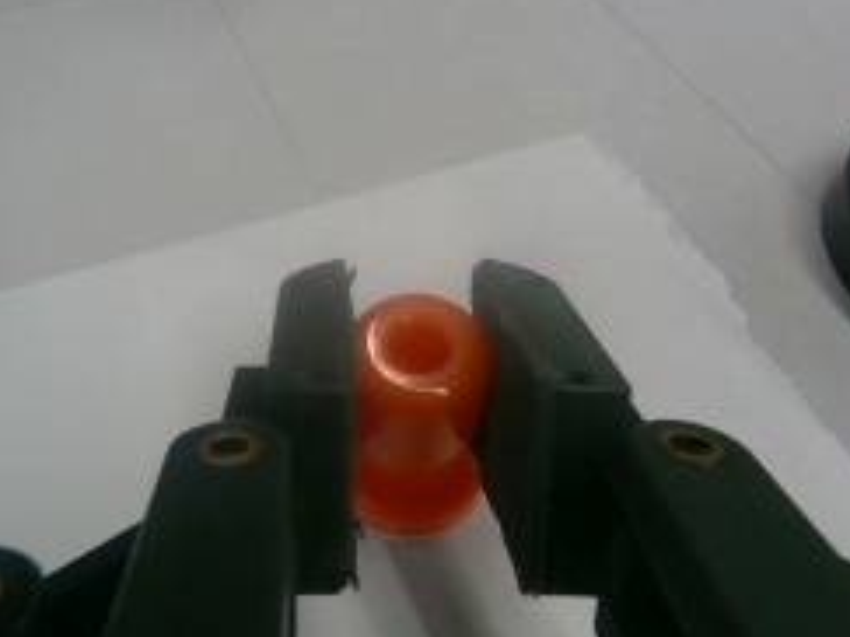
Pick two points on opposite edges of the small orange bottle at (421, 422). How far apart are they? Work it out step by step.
Physical size ≈ 2.9 cm
Opposite edges: (421, 295), (421, 533)
Size in the image = 533 - 295 = 238 px
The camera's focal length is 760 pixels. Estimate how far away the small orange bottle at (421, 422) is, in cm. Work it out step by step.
Distance = focal length * physical size / size in the image = 760 * 2.9 / 238 = 9.3 cm
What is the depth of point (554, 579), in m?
0.078
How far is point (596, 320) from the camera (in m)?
0.135
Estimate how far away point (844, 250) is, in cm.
13.7
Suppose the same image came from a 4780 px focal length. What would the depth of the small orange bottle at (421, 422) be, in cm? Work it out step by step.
Distance = focal length * physical size / size in the image = 4780 * 2.9 / 238 = 58.2 cm
